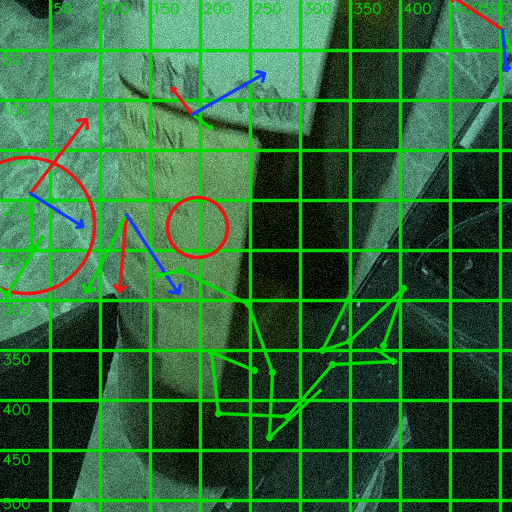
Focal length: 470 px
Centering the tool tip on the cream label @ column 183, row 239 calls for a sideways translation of 1.4 cm left.
